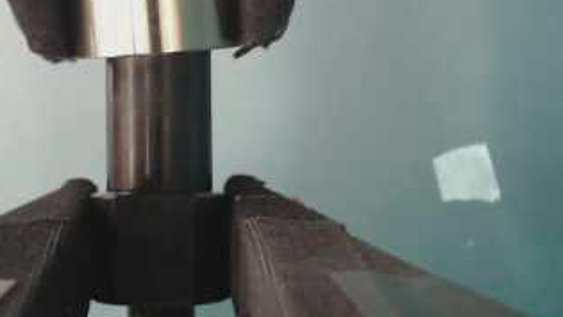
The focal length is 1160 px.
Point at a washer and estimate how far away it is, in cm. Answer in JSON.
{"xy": [151, 15], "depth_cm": 15.7}
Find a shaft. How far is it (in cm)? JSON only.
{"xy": [158, 138], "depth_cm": 16.1}
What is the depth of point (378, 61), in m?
0.257
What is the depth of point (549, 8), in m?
0.254
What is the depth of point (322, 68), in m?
0.259
